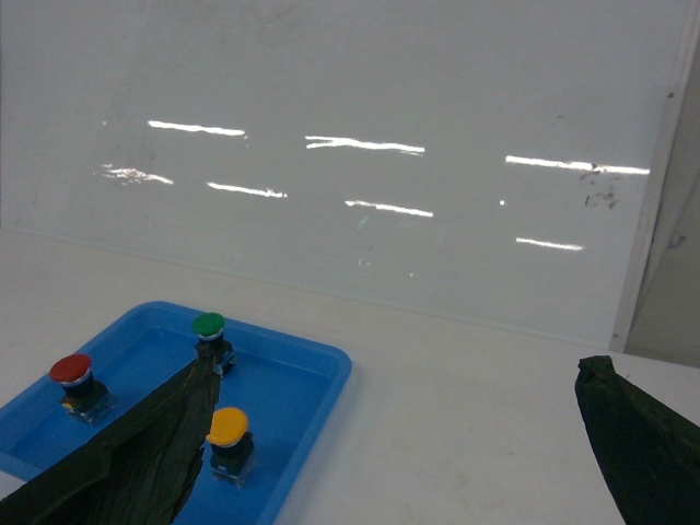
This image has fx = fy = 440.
> Camera distance of the spot at (x=170, y=44)?
717mm
> Camera distance of the spot at (x=314, y=225)?
687mm
> Camera distance of the spot at (x=292, y=98)?
667mm
> Camera distance of the spot at (x=454, y=490)?
415mm
